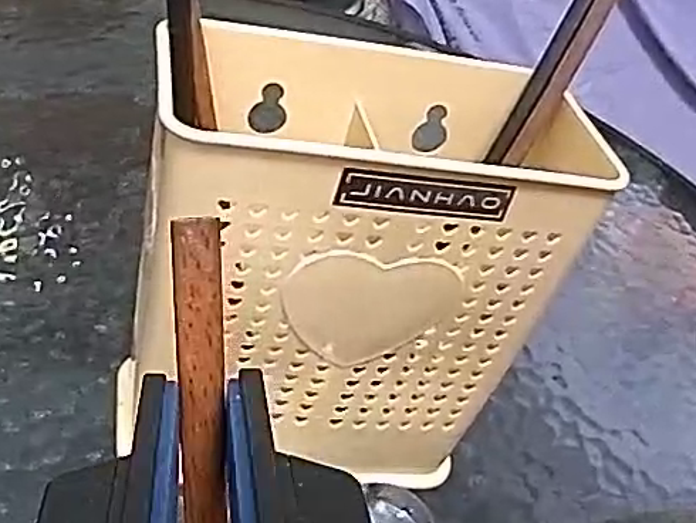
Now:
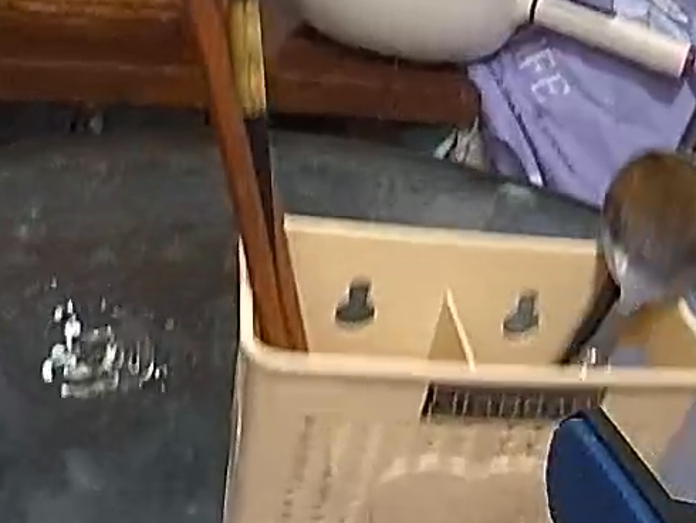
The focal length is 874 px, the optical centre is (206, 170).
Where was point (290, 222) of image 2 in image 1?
[207, 22]
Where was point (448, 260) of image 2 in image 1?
[360, 68]
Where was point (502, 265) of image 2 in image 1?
[412, 77]
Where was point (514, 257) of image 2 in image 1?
[425, 70]
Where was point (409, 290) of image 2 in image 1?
[321, 99]
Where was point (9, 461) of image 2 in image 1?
out of view
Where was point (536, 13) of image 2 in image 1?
out of view
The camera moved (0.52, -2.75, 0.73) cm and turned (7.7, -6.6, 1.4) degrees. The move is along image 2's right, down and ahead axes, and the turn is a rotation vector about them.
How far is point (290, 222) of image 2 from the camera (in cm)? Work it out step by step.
Match in image 1: (207, 22)
Lens distortion: small
Corrected for the turn = (207, 22) rotated by (-7.7, 6.6, -1.4) degrees = (305, 139)
Parallax in y = 139 - 222 = -83 px
Pixels from centre = 139 - 170 = -31 px
Depth = (focal length * move down - pixels from centre * move ahead) / parallax = (874 * (-2.75) - (-31) * 0.73) / (-83) = (-2403.5 - (-22.63)) / (-83) = -2380.87 / (-83) = 28.7 cm
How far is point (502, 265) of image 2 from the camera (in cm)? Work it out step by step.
Match in image 1: (412, 77)
Lens distortion: too large to triangulate
Depth: about 28.1 cm
